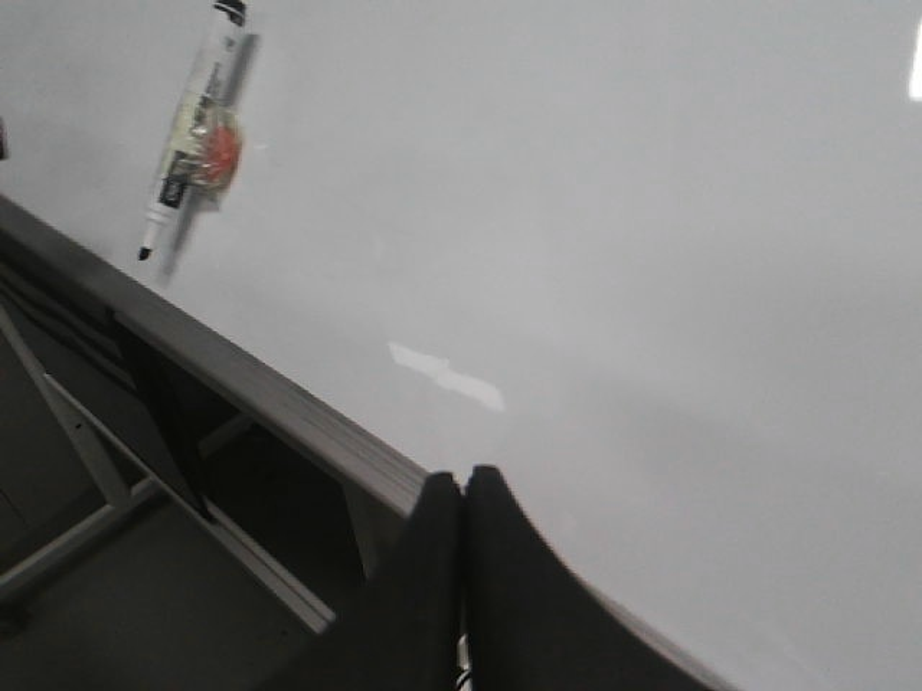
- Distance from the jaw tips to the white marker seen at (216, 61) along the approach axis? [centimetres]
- 29.2 cm
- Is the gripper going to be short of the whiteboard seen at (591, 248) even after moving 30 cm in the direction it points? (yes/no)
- no
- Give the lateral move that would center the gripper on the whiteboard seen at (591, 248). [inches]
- right: 1.8 in
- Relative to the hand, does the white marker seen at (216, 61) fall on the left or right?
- left
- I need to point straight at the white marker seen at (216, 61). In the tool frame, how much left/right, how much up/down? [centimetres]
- left: 12.4 cm, up: 7.2 cm
